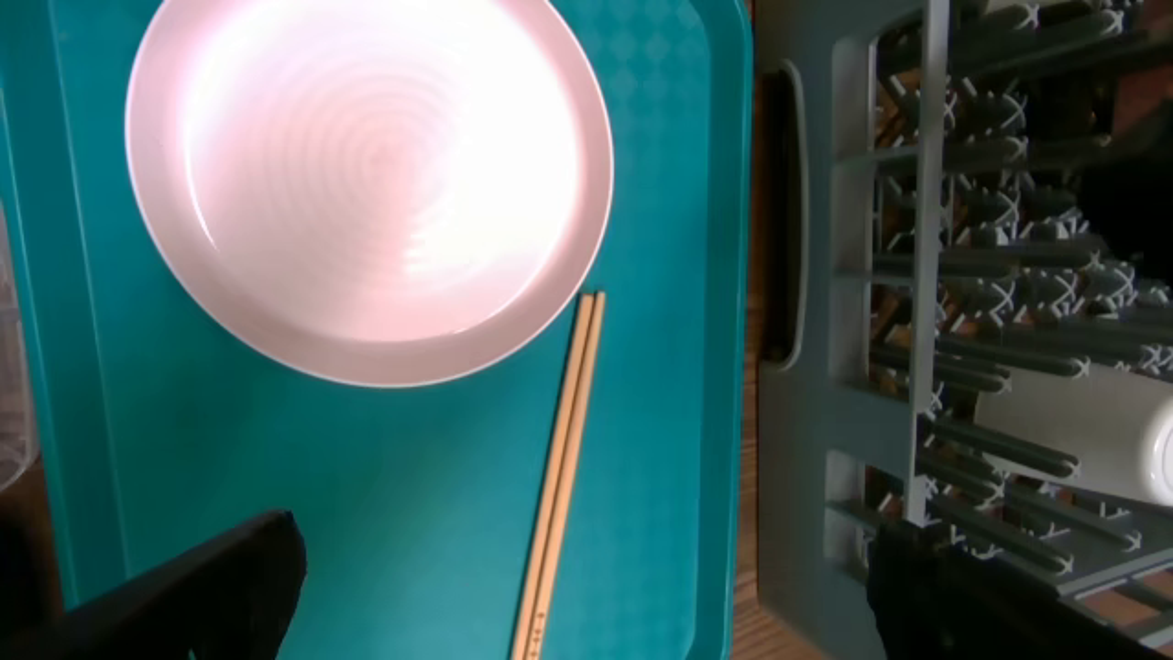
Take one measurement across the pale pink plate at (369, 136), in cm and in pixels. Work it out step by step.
Actual size ≈ 18.3 cm
Edges: (136, 193), (611, 193)
Apparent size = 611 − 136 = 475 px
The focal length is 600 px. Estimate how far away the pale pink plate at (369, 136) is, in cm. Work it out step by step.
Depth = focal length × actual size / apparent size = 600 × 18.3 / 475 = 23.1 cm
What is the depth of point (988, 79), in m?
0.338
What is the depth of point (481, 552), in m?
0.296
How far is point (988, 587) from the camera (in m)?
0.070
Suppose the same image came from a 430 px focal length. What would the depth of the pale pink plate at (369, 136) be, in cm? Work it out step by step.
Depth = focal length × actual size / apparent size = 430 × 18.3 / 475 = 16.6 cm
